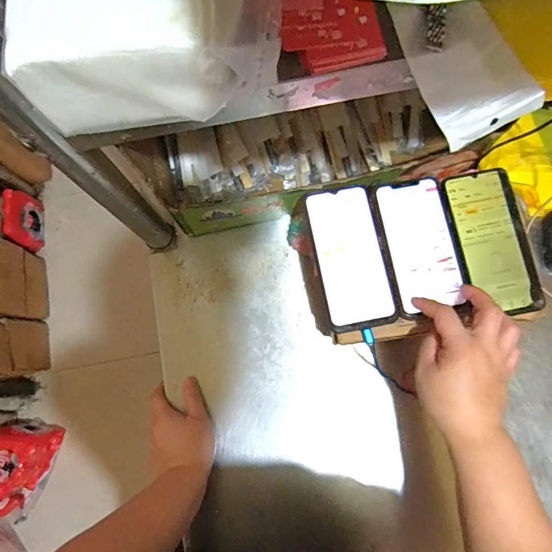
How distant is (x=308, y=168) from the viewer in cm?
56.0

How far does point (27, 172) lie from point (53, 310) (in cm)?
45.5

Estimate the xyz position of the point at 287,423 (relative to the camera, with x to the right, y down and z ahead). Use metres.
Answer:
(0.014, 0.186, 0.530)

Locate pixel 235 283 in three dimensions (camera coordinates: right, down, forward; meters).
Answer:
(-0.055, 0.010, 0.565)

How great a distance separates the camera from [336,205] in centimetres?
48.0

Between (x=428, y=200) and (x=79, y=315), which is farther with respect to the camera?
(x=79, y=315)

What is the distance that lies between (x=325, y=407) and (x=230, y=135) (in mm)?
367

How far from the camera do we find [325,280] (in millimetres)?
463

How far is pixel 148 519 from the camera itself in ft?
1.285

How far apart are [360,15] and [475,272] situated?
292 millimetres

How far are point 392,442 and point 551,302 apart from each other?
0.885 ft

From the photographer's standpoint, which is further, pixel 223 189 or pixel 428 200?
pixel 223 189

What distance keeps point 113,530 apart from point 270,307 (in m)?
0.295

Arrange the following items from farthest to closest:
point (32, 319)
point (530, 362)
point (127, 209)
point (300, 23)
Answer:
point (32, 319) > point (530, 362) > point (127, 209) > point (300, 23)

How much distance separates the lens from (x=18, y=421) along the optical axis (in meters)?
1.215

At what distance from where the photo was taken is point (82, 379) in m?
1.310

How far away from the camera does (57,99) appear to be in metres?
0.256

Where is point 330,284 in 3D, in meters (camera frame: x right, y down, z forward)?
(0.061, 0.009, 0.463)

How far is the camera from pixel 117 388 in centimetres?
132.8

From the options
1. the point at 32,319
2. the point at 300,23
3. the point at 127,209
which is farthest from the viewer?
the point at 32,319

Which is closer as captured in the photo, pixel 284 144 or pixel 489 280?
pixel 489 280

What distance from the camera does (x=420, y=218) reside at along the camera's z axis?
47.4 centimetres

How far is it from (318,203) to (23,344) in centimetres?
109.9
